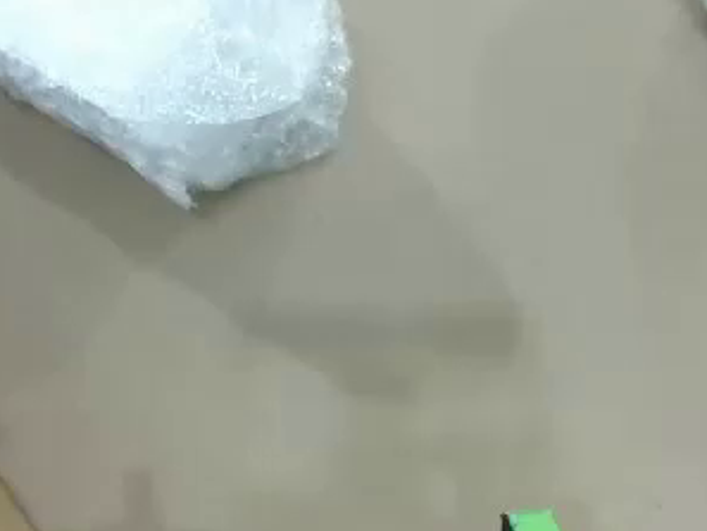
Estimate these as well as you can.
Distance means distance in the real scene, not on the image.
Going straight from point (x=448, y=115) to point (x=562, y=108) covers 3.5 cm.
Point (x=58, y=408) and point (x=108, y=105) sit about 11.0 cm from each other.
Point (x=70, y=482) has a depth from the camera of 24.6 cm.
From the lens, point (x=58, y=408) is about 25.0 cm away.
